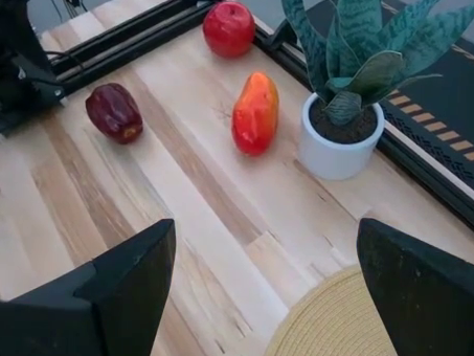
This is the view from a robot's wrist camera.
1. Quick one: is the dark red apple at pixel (112,110) under 100 mm wide? Answer in JSON.
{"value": true}
2. What's the range from the camera to the white pot at pixel (335,161) (millimeters)? Answer in JSON.
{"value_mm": 403}
3. what depth is the dark red apple at pixel (112,110) at
(in millimeters) Answer in JSON.
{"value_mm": 456}
4. Could you estimate how far the potted plant at pixel (382,69) is from the camera (millimeters)? Answer in JSON.
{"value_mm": 255}
